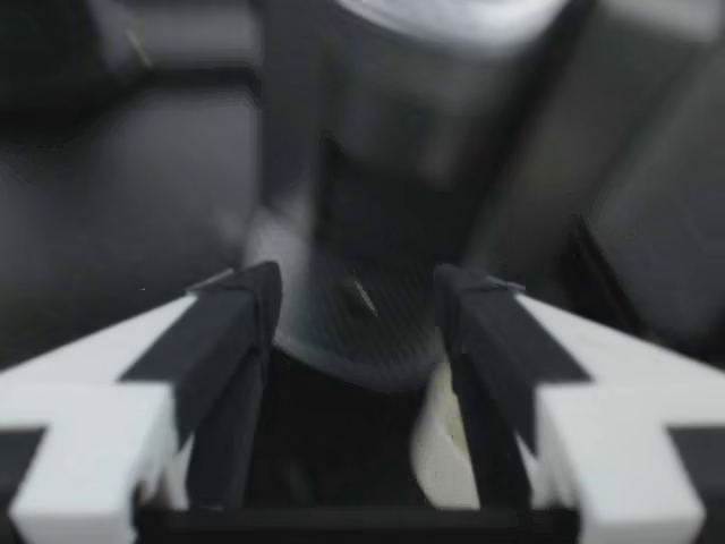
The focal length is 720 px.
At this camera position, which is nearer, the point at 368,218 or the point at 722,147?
the point at 368,218

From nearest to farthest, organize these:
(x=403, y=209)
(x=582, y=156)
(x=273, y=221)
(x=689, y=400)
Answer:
(x=689, y=400) → (x=582, y=156) → (x=403, y=209) → (x=273, y=221)

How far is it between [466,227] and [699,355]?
242 millimetres

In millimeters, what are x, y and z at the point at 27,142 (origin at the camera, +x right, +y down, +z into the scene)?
(-272, -116, 592)

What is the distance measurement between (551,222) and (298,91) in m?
0.17

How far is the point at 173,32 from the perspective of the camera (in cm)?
70.8

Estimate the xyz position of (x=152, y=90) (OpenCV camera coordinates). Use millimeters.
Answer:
(-188, -175, 657)

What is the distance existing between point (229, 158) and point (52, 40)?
183 millimetres

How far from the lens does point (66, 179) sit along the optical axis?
57.3cm

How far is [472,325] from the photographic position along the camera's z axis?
0.09 metres

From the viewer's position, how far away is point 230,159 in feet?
2.02

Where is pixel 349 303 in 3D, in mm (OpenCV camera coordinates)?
(-7, 14, 501)

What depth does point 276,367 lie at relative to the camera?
49.3 centimetres

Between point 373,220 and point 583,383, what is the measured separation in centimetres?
41.2

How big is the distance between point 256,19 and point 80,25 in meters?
0.18

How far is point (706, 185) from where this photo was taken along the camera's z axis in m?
0.70

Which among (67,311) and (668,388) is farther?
(67,311)

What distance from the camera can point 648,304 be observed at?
59.2cm

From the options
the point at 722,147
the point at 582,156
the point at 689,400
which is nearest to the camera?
the point at 689,400

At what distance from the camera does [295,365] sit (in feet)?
1.53

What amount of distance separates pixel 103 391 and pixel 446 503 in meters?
0.39

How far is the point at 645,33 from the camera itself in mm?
335

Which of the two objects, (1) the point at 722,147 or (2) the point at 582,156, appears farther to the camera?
(1) the point at 722,147
